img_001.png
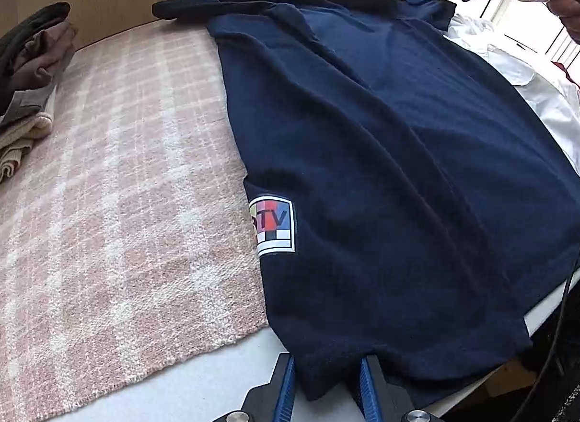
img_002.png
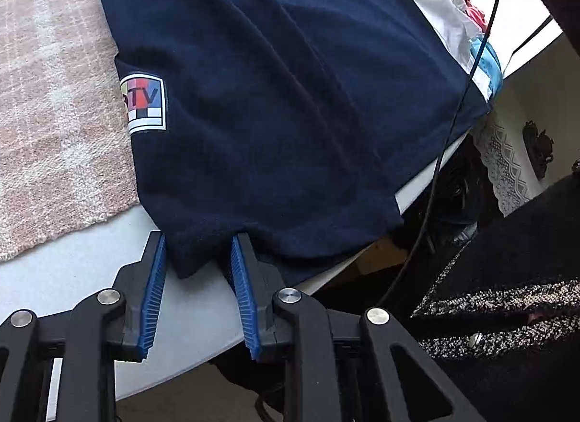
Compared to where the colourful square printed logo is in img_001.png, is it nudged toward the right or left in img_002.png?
Left
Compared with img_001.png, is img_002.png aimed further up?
No
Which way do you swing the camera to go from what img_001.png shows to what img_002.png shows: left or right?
Right
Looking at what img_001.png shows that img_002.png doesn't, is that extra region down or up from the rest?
Up
